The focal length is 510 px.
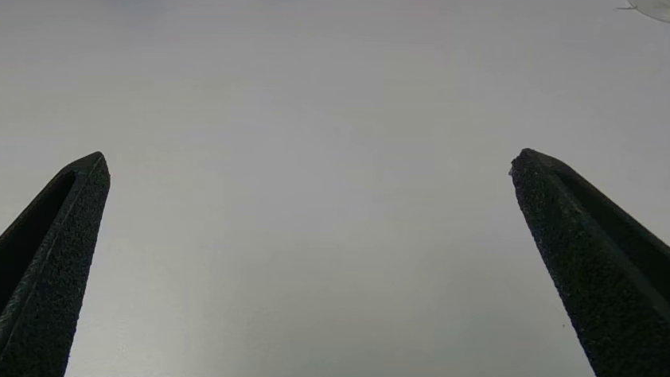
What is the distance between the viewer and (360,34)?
40.3 cm

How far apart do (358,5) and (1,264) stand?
15.86 inches

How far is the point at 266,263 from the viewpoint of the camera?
0.247m

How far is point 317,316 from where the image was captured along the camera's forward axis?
0.750ft

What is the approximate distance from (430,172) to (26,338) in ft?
0.809

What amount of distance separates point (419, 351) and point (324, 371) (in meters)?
0.042

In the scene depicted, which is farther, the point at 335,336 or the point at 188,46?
the point at 188,46

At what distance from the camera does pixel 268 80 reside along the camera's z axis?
0.354 meters

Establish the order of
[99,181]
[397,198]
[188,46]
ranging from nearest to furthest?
1. [99,181]
2. [397,198]
3. [188,46]

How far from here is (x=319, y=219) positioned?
0.880ft

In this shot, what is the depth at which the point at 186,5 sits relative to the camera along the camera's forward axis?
0.429 metres

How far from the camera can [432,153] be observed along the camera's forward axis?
30.8 cm

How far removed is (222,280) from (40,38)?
0.283m

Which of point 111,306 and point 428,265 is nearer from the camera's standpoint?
point 111,306

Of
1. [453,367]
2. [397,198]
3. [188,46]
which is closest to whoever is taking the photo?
[453,367]

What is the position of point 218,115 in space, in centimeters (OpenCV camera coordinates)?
(-7.5, -4.7, 32.4)

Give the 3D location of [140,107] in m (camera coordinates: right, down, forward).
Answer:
(-0.129, -0.053, 0.326)

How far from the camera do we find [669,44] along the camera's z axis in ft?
1.345

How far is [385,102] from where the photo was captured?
34.2 centimetres

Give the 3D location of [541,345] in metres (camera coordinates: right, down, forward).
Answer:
(0.086, 0.066, 0.227)

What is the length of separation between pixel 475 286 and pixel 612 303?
15.9cm

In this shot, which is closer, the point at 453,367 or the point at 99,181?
the point at 99,181

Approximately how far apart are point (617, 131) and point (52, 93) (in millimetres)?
367
